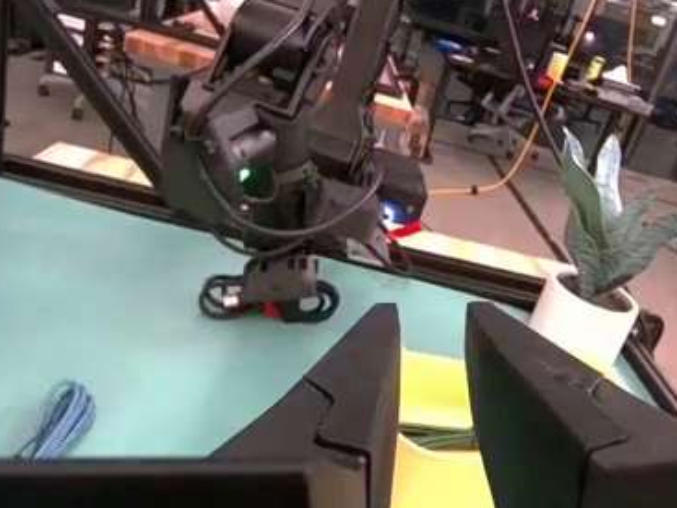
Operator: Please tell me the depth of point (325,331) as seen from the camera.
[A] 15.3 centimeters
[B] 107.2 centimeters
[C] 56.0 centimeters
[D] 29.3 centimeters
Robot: C
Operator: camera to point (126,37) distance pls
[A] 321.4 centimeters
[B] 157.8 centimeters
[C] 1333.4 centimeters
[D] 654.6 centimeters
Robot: B
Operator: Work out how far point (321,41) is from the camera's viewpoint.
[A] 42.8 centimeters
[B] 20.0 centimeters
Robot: A
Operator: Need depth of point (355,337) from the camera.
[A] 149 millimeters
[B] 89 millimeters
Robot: B
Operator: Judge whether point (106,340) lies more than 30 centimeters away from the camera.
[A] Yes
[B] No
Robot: A
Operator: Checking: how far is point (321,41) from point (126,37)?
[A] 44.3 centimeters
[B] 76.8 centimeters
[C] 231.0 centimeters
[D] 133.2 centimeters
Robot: D
